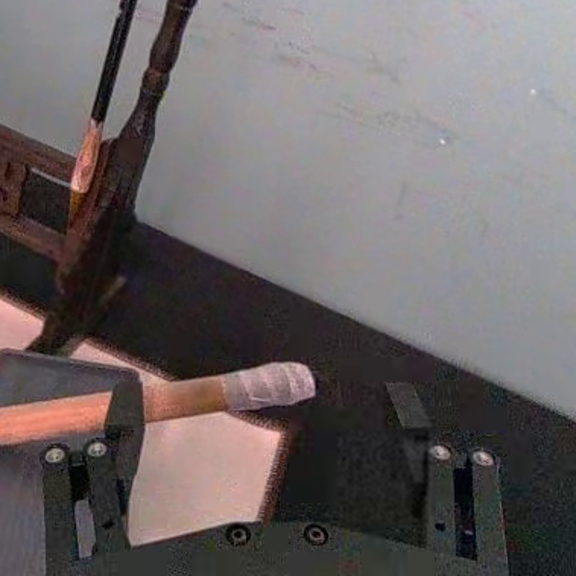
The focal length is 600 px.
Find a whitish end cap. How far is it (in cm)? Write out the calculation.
Position in the image: (275, 385)
Edges: (224, 391), (313, 380)
Size in pixels = √((313 - 224)² + (391 - 380)²) = 90 px
True size ≈ 3.4 cm
Distance = focal length × true size / size in pixels = 600 × 3.4 / 90 = 22.7 cm
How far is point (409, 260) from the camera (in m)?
0.447
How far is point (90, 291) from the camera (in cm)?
32.2
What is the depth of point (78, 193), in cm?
29.5
